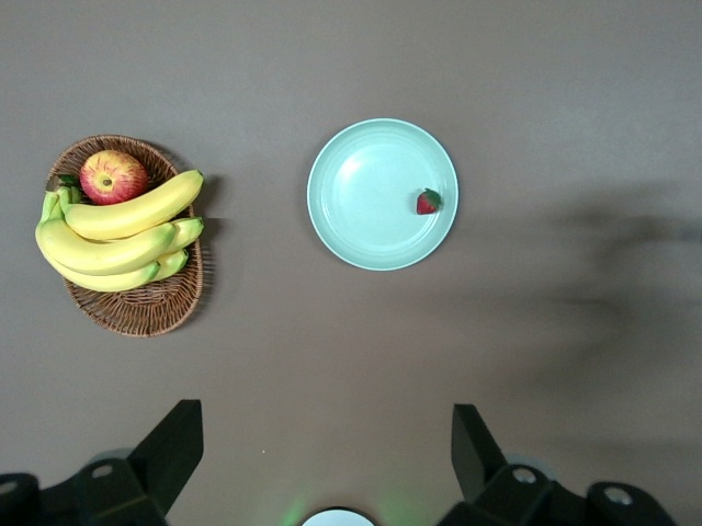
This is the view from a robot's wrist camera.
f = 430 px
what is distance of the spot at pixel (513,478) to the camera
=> About 104 mm.
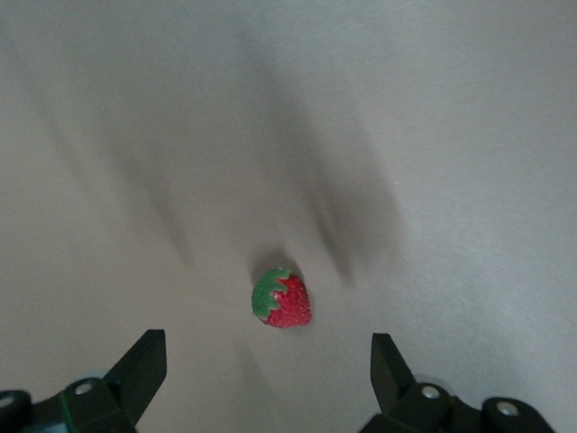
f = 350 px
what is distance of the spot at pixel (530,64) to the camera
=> About 154 mm.
